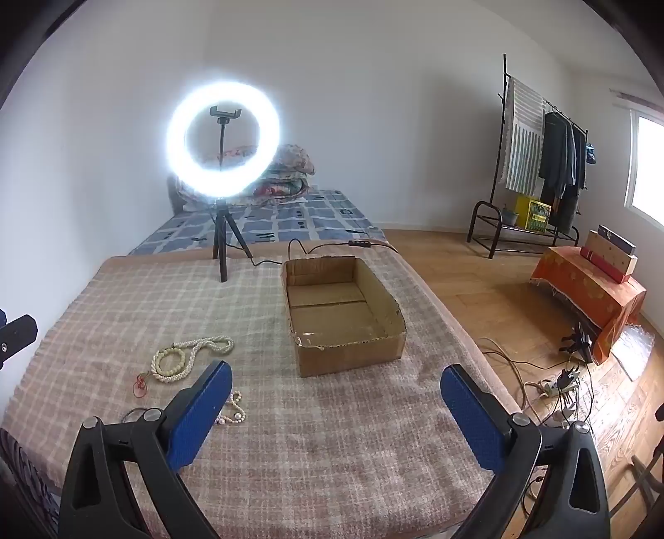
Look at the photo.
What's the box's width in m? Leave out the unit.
0.193
